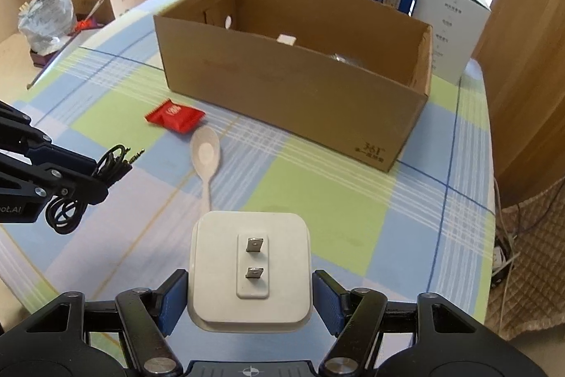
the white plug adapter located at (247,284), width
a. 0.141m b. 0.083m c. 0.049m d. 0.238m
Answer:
c.
